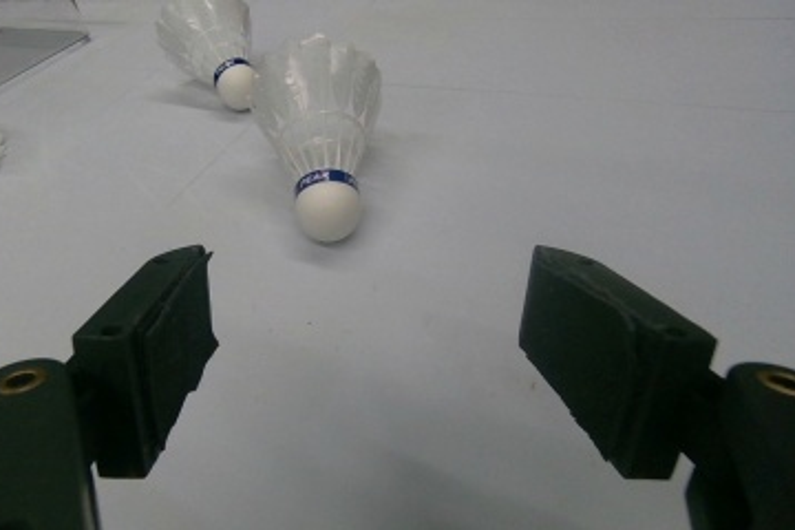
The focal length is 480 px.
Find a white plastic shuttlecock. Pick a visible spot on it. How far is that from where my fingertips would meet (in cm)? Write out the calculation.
Where the fingertips would meet: pixel (366, 292), depth ≈ 11.2 cm
White plastic shuttlecock: pixel (316, 82), depth ≈ 19.3 cm
Forward = object depth - fingertip depth = 19.3 - 11.2 = 8.1 cm
Right of the fingertips ≈ -1.3 cm
Down from the fingertips ≈ -8.0 cm
Total distance = √(forward² + right² + down²) = √(8.1² + (-1.3)² + (-8.0)²) = 11.5 cm
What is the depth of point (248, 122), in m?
0.278
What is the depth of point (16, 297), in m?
0.202
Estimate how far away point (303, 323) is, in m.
0.170
